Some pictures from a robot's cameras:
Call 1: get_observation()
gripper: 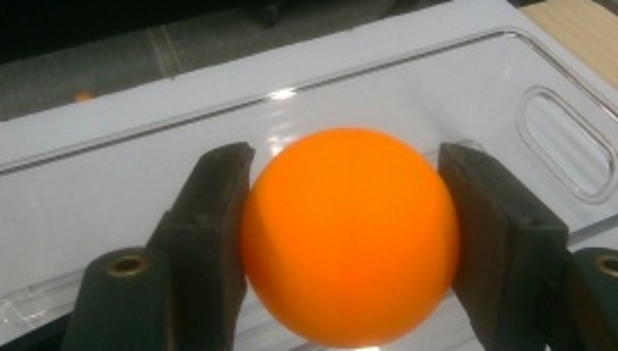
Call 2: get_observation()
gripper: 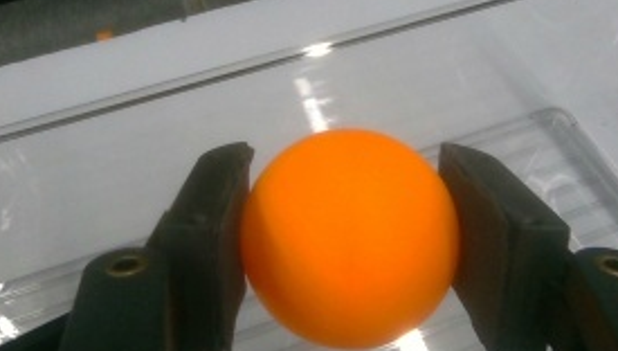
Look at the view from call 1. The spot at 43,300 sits 21.2 cm from the camera.
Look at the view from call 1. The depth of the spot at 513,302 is 7.3 cm.
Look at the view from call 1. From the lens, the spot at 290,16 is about 141.4 cm away.
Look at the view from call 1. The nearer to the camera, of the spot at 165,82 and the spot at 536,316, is the spot at 536,316.
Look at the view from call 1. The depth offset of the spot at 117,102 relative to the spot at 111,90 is -92.0 cm.
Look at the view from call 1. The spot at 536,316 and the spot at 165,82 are 27.2 cm apart.
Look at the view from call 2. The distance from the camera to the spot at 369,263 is 7.5 cm.
